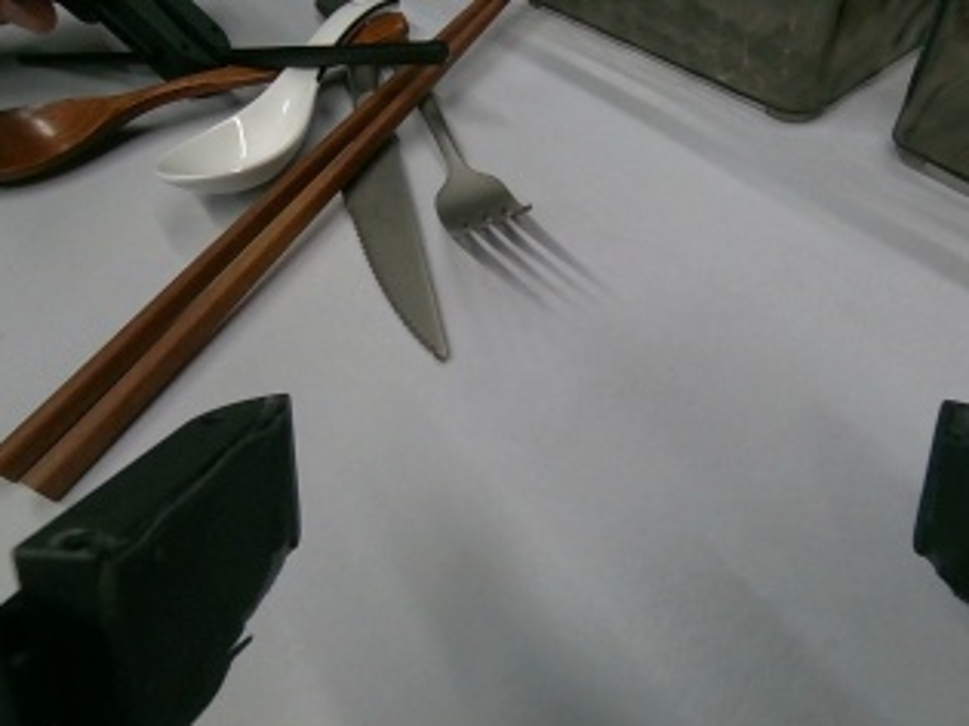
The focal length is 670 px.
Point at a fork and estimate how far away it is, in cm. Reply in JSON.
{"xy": [478, 204], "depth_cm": 20.4}
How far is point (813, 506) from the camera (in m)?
0.136
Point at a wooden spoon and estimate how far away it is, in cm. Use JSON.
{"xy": [1, 146], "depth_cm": 24.6}
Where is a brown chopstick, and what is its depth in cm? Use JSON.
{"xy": [109, 392], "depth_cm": 17.5}
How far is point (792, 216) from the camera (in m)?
0.188
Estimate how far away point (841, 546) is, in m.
0.131
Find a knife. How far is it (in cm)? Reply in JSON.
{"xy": [376, 192], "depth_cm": 21.4}
